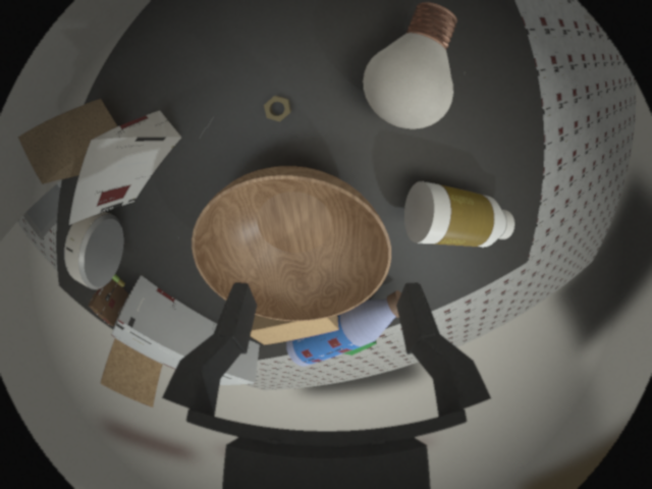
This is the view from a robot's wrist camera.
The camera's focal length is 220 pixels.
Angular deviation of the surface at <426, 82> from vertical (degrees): 82°
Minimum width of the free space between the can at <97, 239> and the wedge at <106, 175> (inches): 0.8 inches
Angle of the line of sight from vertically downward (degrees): 42°
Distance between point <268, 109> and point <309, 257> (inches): 5.5 inches
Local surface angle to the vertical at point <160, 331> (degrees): 0°
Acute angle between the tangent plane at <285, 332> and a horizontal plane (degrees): 0°
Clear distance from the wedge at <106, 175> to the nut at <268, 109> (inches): 2.9 inches
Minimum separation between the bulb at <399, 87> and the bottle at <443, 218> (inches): 1.8 inches
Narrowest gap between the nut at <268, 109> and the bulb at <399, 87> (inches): 1.9 inches
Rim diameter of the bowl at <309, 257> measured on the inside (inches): 5.5 inches
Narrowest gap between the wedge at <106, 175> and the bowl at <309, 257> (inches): 2.6 inches
